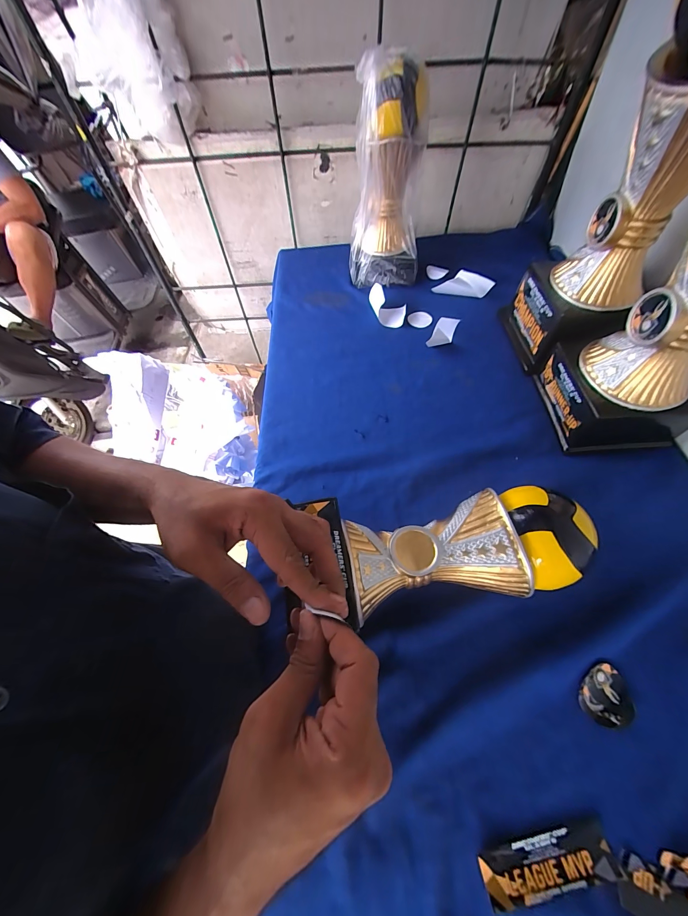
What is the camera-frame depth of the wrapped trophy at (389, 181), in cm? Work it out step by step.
Edge pixels: (395, 49), (384, 286)
Actual size across the line of sight ~ 48.0 cm
Size in pixels = sqrt((395 - 384)**2 + (286 - 49)**2) = 237 px
Focal length ~ 320 px
Depth = focal length * actual size / size in pixels = 320 * 48.0 / 237 = 64.8 cm
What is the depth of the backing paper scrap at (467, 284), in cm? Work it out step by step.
Edge pixels: (436, 285), (489, 291)
Actual size across the line of sight ~ 12.0 cm
Size in pixels = sqrt((489 - 436)**2 + (291 - 285)**2) = 53 px
Depth = focal length * actual size / size in pixels = 320 * 12.0 / 53 = 72.5 cm
